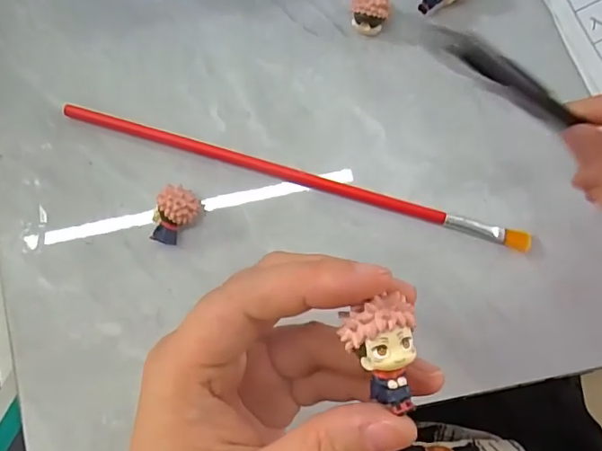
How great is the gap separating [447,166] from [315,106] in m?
0.076

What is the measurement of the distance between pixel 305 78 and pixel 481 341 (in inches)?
6.49

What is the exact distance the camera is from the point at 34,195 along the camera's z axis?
264mm

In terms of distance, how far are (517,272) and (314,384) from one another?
0.463 ft

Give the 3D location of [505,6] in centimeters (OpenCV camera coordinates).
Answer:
(11.1, -11.8, 27.3)

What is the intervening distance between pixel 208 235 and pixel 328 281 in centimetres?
14.6

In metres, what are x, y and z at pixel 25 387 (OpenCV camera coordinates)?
(-0.142, 0.083, 0.260)

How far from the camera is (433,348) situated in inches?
10.04

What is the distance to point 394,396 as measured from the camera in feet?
0.434

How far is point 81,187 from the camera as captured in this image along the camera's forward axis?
26.6 centimetres

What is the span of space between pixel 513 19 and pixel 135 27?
0.206m

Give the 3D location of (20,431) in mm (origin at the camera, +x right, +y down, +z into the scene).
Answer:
(-143, 105, 258)

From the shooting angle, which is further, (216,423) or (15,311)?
(15,311)

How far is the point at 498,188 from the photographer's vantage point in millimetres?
266

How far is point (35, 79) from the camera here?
0.893 feet

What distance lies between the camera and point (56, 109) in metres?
0.270

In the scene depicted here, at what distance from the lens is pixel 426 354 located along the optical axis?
25.4 cm

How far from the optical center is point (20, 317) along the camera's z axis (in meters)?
0.262

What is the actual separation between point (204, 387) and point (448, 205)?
0.173 meters

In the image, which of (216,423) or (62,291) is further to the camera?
(62,291)

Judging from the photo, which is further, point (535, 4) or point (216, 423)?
point (535, 4)
